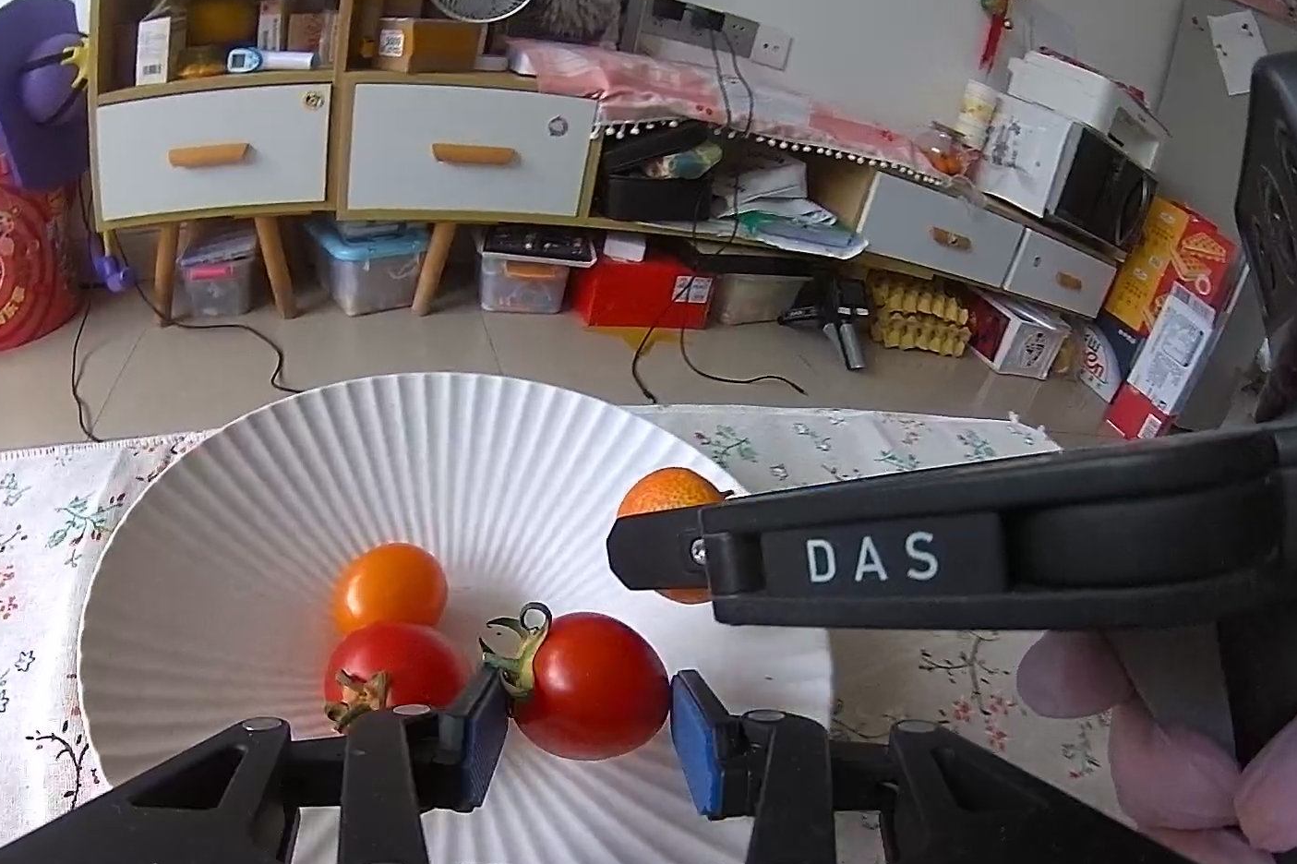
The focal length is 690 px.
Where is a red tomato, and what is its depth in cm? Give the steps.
Position in the image: (595, 698)
Edge pixels: (591, 613), (591, 760)
Size in the image = 760 − 613 = 147 px
Actual size ≈ 3.1 cm
Distance from the camera = focal length × actual size / size in the image = 690 × 3.1 / 147 = 14.6 cm
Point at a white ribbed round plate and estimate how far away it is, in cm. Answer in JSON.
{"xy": [205, 627], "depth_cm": 16.8}
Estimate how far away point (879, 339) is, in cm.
131.6
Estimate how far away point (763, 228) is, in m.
1.036
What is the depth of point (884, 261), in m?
1.167
